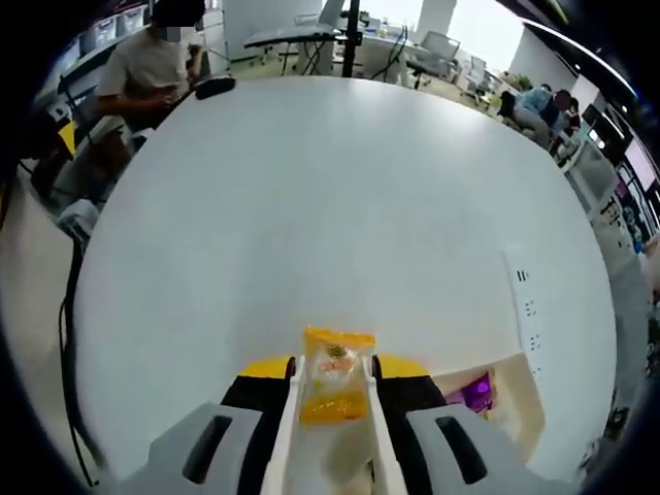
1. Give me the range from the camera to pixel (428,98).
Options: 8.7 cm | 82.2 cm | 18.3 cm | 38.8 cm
38.8 cm
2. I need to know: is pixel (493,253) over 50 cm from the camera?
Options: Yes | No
No
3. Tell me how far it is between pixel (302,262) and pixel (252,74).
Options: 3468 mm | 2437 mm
3468 mm
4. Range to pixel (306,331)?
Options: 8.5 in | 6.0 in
6.0 in
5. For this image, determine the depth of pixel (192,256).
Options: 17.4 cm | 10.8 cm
17.4 cm
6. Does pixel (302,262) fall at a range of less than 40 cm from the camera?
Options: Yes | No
Yes
